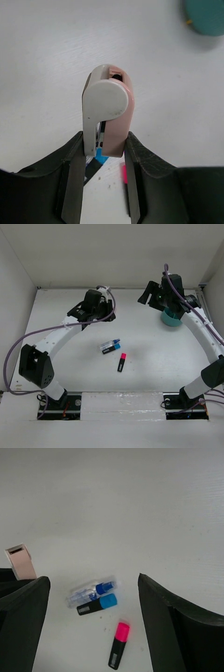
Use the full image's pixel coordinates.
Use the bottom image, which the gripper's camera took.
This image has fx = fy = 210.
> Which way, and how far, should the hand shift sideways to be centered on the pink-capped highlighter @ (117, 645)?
right: 4.1 cm
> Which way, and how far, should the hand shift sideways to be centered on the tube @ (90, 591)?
left: 1.6 cm
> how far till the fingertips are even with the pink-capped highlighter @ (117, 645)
around 4.6 cm
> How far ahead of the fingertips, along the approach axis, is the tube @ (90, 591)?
around 14.1 cm
